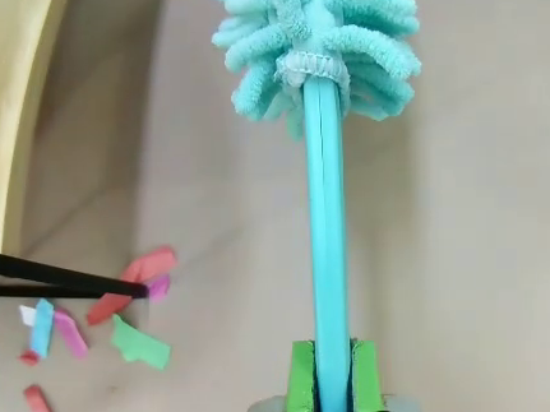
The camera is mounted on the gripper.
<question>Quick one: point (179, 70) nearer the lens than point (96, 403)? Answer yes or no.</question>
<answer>no</answer>
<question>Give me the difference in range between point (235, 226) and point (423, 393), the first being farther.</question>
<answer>approximately 6.5 centimeters</answer>
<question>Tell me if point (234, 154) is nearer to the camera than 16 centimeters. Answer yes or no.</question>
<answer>no</answer>
